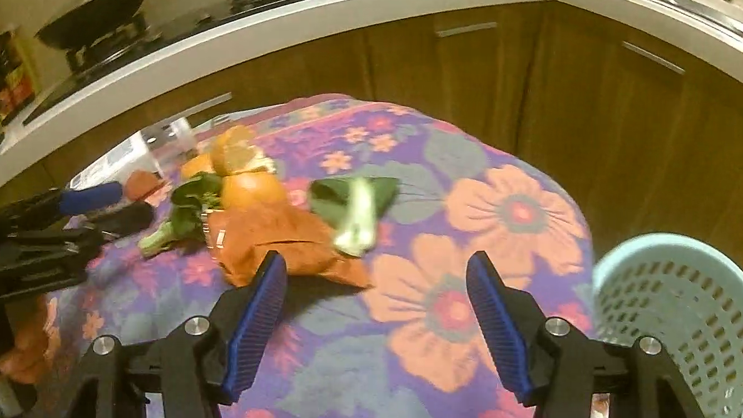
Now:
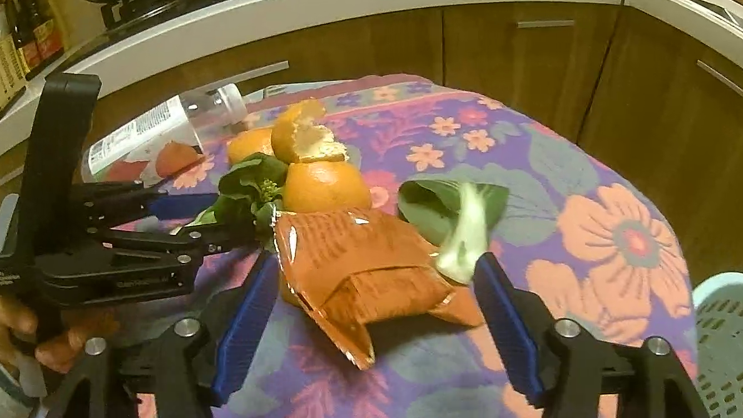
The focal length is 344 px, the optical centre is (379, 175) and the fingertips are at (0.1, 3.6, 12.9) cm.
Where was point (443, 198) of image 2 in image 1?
[337, 191]
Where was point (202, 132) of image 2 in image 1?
[162, 160]
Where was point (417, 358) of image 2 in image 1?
[320, 315]
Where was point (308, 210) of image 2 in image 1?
[238, 211]
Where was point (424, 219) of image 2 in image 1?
[327, 210]
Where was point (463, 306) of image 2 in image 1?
[352, 271]
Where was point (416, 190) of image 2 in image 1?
[320, 188]
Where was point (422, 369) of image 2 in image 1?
[324, 324]
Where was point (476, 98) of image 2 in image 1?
[386, 107]
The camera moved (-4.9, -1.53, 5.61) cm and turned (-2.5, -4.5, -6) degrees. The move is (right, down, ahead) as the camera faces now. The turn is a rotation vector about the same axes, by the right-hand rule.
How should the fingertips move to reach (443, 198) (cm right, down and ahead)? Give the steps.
Same point in image 1: (337, 191)
Lens distortion: small
Corrected for the turn = (337, 191) rotated by (2.5, 4.5, 6) degrees = (364, 173)
Shift in x = 364 - 443 = -79 px
Pixels from centre = 364 - 379 = -15 px
Depth = (focal length · move right - pixels from centre · move ahead) / shift = (344 · (-4.9) - (-15) · 5.61) / (-79) = (-1685.6 - (-84.15)) / (-79) = -1601.45 / (-79) = 20.3 cm
Right of the camera = (x - centre x) · depth / focal length = (443 - 379) · 20.3 / 344 = 3.8 cm
Down from the camera = (y - centre y) · depth / focal length = (198 - 175) · 20.3 / 344 = 1.4 cm
From the fingertips = (right, down, depth) - fingertips = (3.8, 1.4, 20.3) - (0.1, 3.6, 12.9) = (3.7, -2.2, 7.4) cm
Would closing now pinch that exact spot? no
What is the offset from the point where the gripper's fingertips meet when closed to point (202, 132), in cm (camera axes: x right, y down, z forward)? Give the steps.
Same point in image 1: (162, 160)
Lens distortion: too large to triangulate
Estimated depth ≈ 29.5 cm
Right of the camera ≈ -16.9 cm
Down from the camera ≈ -4.1 cm
From the fingertips = (right, down, depth) - fingertips = (-16.9, -4.1, 29.5) - (0.1, 3.6, 12.9) = (-17.0, -7.7, 16.6) cm
Would closing now pinch that exact spot? no
